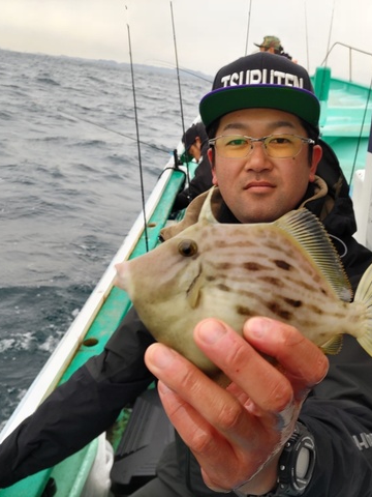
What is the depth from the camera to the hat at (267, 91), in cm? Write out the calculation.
Edge pixels: (199, 105), (320, 105)
Actual size across the view ≈ 19.3 cm
Size in pixels = 320 - 199 = 121 px
Focal length ≈ 500 px
Distance from the camera = focal length * actual size / size in pixels = 500 * 19.3 / 121 = 79.8 cm
